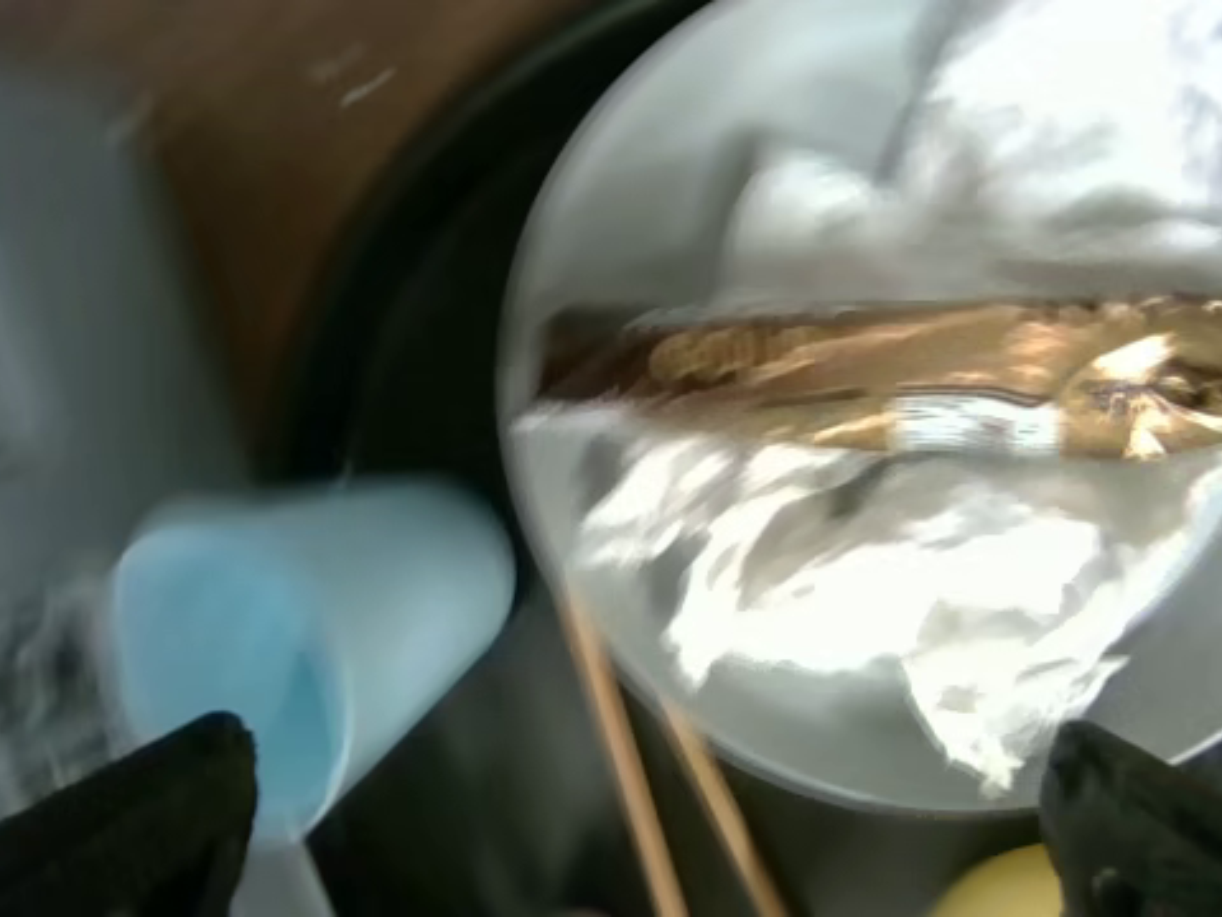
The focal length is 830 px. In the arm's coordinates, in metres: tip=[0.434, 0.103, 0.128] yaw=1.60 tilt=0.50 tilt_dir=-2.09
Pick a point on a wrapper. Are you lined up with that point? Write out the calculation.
Wrapper: at (986, 383)
Where the gripper would land: (861, 511)
Error right in the picture ≈ 0.030 m
Error up in the picture ≈ 0.037 m
Picture right, in the arm's axes = (cos(yaw), sin(yaw)) = (cos(1.60), sin(1.60)) = (-0.029, 1.000)
Picture up, in the arm's axes = (-sin(yaw), cos(yaw)) = (-1.000, -0.029)
Move = error right × picture right + error up × picture up = 0.030 × (-0.029, 1.000) + 0.037 × (-1.000, -0.029) = (-0.038, 0.029) m
New position = tip + move = (0.434, 0.103) + (-0.038, 0.029) = (0.396, 0.132) m
Distance to move = √((-0.038)² + 0.029²) = 0.048 m
Lined up (within 0.02 m)? 0.048 ≥ 0.02, so no
